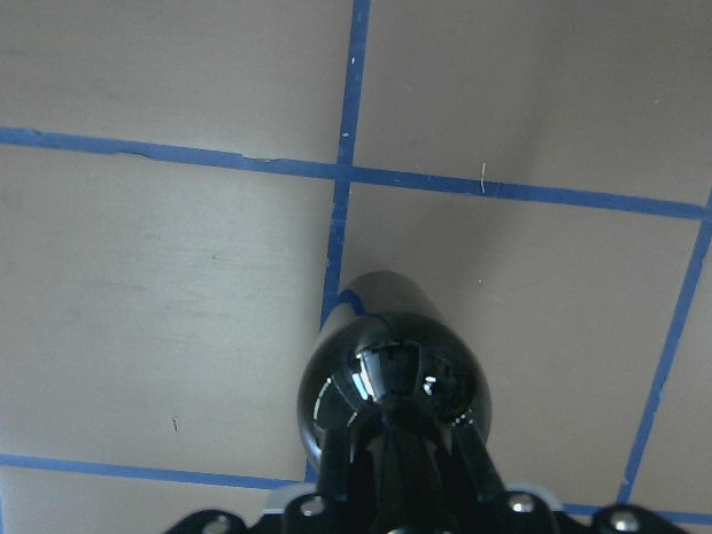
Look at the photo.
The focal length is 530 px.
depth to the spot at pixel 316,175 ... 0.34 metres
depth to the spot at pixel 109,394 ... 0.38 metres
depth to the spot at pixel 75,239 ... 0.35 metres
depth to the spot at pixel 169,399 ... 0.38 metres
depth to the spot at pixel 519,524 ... 0.11 metres
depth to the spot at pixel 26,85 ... 0.32 metres
